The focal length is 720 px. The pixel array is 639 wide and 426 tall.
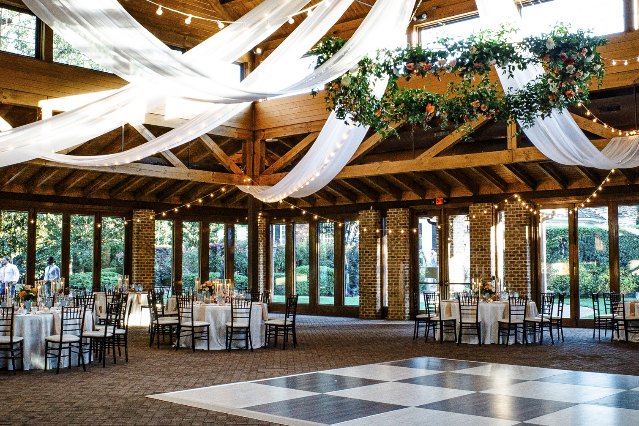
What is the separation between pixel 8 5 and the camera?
1193 centimetres

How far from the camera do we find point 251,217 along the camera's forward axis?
14047mm

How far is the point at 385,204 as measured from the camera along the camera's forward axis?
56.9 feet

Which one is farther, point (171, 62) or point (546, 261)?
point (546, 261)

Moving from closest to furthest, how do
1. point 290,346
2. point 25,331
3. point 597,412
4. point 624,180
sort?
1. point 597,412
2. point 25,331
3. point 290,346
4. point 624,180

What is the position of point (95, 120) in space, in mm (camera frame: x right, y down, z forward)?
(-2119, -877, 6816)

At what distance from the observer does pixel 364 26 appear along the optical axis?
6.34 metres

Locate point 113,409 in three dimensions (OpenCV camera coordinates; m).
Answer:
(-1.84, 1.76, 6.51)

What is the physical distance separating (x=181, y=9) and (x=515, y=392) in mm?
10096

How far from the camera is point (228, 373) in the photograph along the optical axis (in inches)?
339

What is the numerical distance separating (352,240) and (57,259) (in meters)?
7.00

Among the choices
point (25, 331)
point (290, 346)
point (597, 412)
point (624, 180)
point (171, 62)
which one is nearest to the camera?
point (171, 62)

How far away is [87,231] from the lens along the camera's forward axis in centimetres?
1708

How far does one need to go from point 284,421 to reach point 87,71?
8520 millimetres

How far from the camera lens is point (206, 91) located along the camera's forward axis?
5.59m

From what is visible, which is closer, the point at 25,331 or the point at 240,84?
the point at 240,84

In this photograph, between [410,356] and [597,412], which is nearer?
[597,412]

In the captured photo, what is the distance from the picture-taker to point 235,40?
545 cm

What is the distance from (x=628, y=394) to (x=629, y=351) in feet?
12.9

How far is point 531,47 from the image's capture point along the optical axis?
5.98 m

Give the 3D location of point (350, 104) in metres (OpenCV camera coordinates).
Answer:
(0.28, -1.00, 6.51)

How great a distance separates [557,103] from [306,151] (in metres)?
8.24

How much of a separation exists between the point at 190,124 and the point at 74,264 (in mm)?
9156
